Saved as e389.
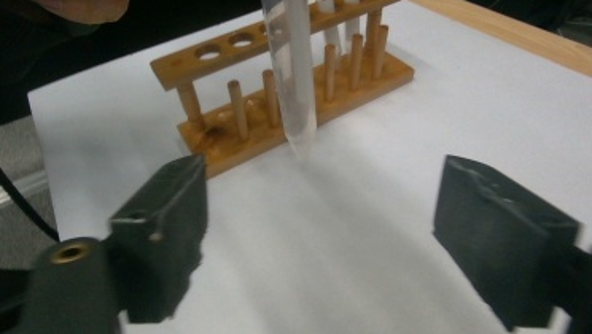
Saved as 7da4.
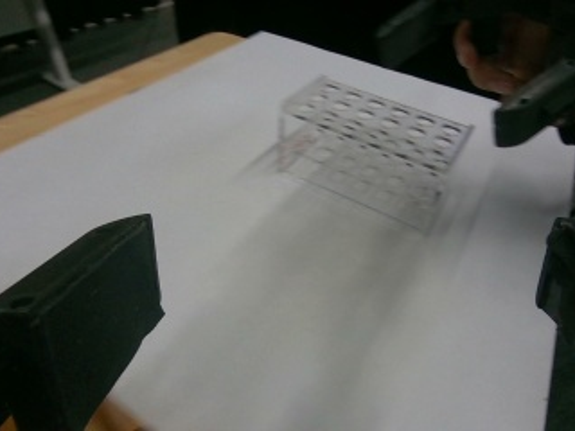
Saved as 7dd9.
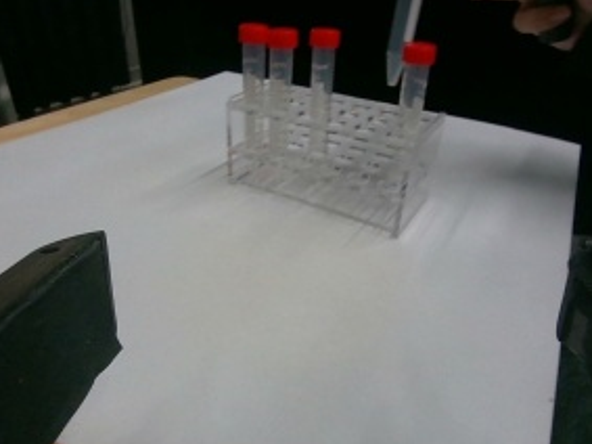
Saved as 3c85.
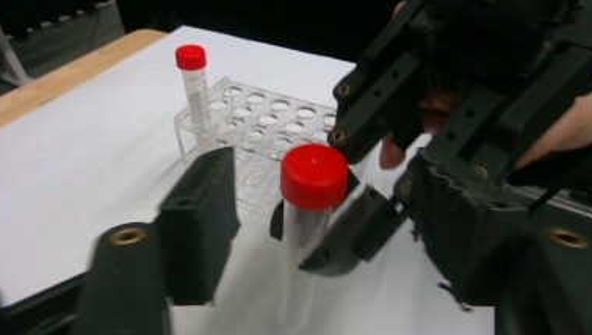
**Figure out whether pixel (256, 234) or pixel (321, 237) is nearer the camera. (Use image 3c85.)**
pixel (321, 237)

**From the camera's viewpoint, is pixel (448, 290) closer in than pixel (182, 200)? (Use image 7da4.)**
yes

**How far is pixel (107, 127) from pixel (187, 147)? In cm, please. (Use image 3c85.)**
10.0 cm

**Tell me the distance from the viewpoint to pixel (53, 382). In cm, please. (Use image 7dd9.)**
6.6 cm

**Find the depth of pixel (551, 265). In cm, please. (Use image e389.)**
7.0 cm

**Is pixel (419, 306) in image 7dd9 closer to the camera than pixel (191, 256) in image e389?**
no

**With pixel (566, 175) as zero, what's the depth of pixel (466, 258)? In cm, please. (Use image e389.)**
-18.7 cm

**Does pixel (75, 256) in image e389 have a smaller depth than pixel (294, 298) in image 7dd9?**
yes

